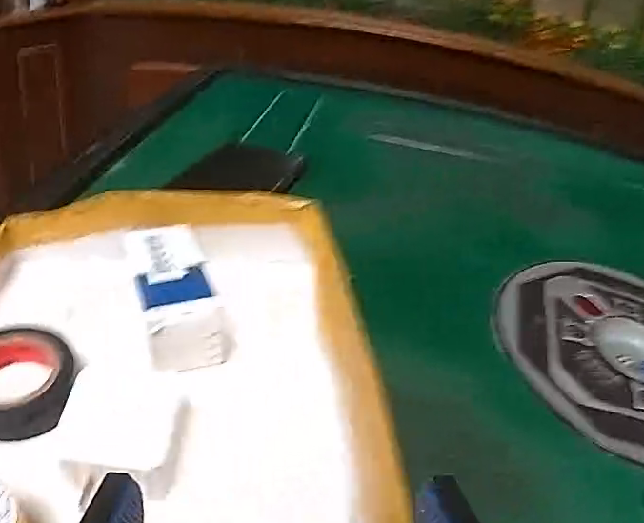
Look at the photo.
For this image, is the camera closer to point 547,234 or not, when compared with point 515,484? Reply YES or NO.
NO.
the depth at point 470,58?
About 1230 mm.
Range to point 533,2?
About 1219 mm.
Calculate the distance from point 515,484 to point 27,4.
About 1521 mm.
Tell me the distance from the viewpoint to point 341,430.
About 243 mm.
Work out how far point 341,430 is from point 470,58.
About 1165 mm.
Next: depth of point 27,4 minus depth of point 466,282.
About 896 mm.
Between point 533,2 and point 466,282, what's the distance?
About 1137 mm.
